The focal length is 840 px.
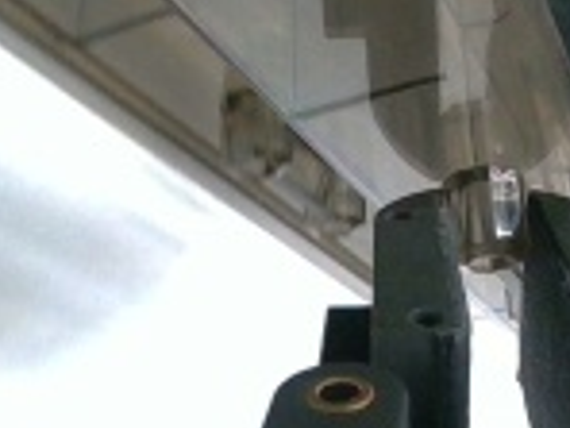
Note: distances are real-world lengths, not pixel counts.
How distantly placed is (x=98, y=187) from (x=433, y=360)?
70 mm

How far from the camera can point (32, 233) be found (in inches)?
4.63

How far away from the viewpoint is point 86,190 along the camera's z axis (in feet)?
0.419

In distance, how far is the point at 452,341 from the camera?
7.7 cm

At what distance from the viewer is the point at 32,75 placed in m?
0.123

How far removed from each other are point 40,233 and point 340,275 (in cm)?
9.0

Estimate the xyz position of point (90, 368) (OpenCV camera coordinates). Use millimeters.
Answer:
(-26, 21, 121)

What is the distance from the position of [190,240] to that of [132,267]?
0.65 inches

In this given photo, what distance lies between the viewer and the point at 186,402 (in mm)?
138

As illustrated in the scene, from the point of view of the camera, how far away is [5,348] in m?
0.110

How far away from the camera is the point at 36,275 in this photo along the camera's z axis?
11.7 cm

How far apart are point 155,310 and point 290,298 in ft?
0.141

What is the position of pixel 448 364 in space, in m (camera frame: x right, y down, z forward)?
(0.015, 0.014, 0.077)

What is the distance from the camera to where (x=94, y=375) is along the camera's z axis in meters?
0.122

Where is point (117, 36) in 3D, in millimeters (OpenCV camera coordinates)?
(-22, -24, 118)

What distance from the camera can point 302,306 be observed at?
0.177 meters
